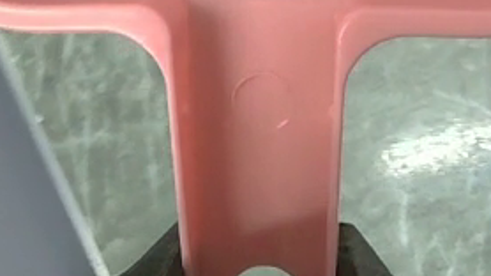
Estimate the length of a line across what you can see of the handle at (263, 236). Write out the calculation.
Physical size ≈ 2.4 cm
Edge pixels: (182, 236), (336, 236)
Apparent size = 336 − 182 = 154 px
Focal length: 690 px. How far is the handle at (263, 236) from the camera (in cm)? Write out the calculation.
Distance = focal length × physical size / apparent size = 690 × 2.4 / 154 = 10.8 cm
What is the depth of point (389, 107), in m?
0.320
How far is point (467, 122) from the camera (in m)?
0.309
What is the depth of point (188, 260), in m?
0.113
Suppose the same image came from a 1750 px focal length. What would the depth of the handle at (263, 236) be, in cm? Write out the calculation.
Distance = focal length × physical size / apparent size = 1750 × 2.4 / 154 = 27.3 cm
